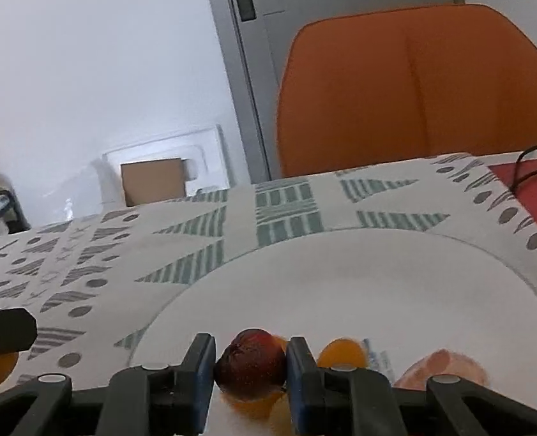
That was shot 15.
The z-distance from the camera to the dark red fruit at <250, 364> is 11.7 cm.
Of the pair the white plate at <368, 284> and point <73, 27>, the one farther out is point <73, 27>.
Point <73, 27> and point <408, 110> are 137.9 cm apart.
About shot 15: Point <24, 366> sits 30.1 cm from the camera.
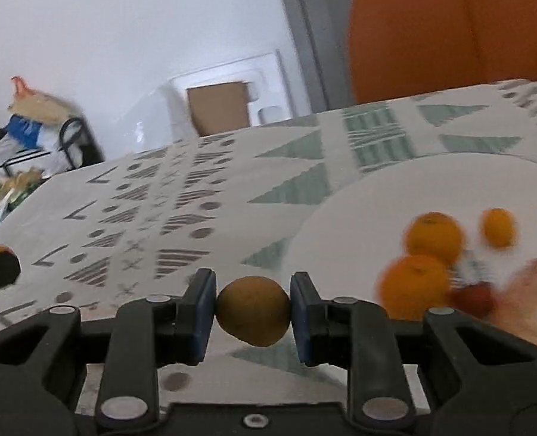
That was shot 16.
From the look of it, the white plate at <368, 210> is 30.7 cm from the camera.
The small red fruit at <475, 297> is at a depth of 21.8 cm.
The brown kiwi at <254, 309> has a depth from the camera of 12.0 cm.
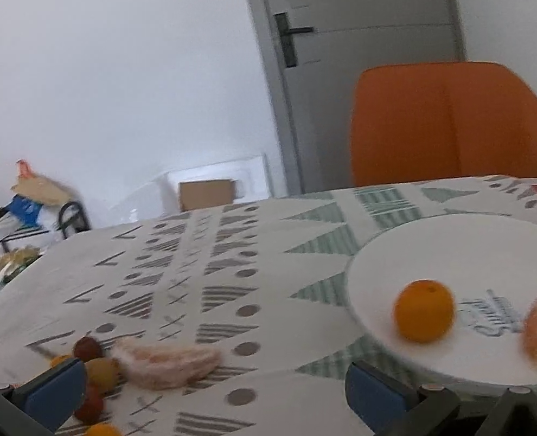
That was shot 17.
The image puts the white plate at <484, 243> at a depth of 31.1 cm.
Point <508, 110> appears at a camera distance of 71.7 cm.
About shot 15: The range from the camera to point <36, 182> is 182.7 cm.
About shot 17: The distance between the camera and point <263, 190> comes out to 180.0 cm.
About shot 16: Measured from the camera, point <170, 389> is 25.6 cm away.
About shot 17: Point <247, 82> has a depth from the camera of 166.5 cm.
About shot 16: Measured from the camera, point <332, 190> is 38.2 cm away.
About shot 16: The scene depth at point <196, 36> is 165.0 cm.
